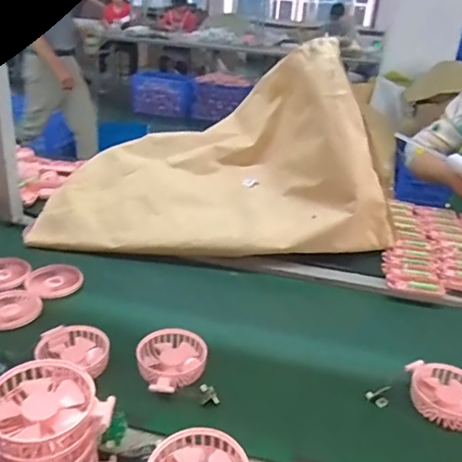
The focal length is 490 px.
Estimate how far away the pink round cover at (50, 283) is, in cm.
80.1
